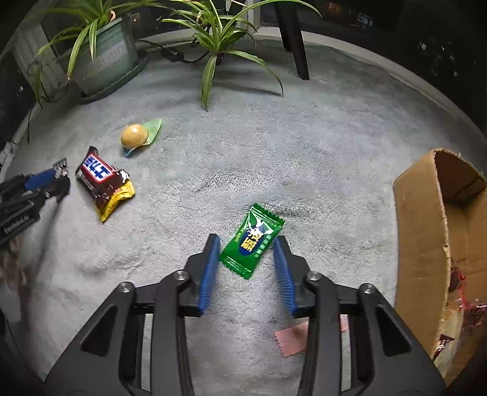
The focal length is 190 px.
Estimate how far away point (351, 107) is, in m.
0.18
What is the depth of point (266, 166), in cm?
15.0
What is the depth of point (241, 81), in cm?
20.1
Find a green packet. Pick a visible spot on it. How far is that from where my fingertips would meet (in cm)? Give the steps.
Where the fingertips would meet: at (245, 244), depth ~ 12.9 cm
Green packet: at (259, 227), depth ~ 12.5 cm
Forward = object depth - fingertip depth = 12.5 - 12.9 = -0.4 cm
Right of the fingertips ~ 0.9 cm
Down from the fingertips ~ -1.3 cm
Total distance = sqrt(forward**2 + right**2 + down**2) = sqrt((-0.4)**2 + 0.9**2 + (-1.3)**2) = 1.6 cm
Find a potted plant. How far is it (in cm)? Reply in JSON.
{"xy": [217, 33], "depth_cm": 14.1}
